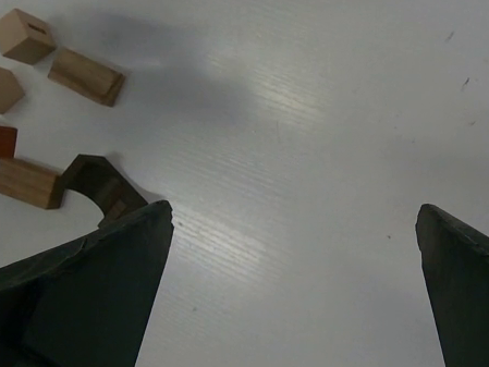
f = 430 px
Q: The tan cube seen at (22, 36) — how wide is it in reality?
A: 0.046 m
